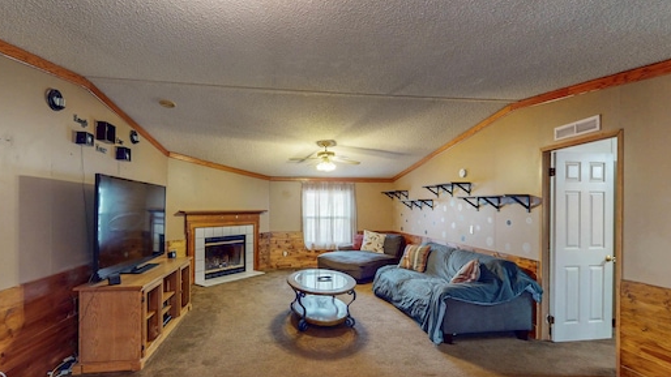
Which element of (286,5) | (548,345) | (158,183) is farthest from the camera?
(158,183)

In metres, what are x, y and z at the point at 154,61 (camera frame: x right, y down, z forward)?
(-1.33, -0.92, 2.13)

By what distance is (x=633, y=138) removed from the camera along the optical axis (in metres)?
2.47

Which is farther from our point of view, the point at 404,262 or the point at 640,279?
the point at 404,262

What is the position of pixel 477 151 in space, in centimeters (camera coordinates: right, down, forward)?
(182, -46, 403)

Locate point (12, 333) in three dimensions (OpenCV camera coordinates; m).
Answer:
(-2.16, 0.97, 1.77)

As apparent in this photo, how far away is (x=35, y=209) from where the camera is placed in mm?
1967

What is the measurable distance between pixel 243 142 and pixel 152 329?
2612 millimetres

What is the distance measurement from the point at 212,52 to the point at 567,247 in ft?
12.2

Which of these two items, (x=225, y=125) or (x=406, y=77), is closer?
(x=406, y=77)

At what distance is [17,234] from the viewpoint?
1819 mm

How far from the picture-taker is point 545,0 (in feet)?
5.34

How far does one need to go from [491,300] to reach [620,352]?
3.05 feet

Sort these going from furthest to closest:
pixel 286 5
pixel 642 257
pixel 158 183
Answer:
pixel 158 183, pixel 642 257, pixel 286 5

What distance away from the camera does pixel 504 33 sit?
1916mm

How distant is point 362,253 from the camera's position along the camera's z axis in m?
5.84

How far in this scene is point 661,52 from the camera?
2178mm

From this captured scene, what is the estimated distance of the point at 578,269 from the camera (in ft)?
10.4

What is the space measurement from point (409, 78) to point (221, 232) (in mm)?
4345

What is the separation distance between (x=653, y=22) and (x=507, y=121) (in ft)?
5.76

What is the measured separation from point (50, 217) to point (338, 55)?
246cm

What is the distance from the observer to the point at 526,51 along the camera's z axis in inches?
84.9

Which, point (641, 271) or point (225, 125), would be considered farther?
point (225, 125)
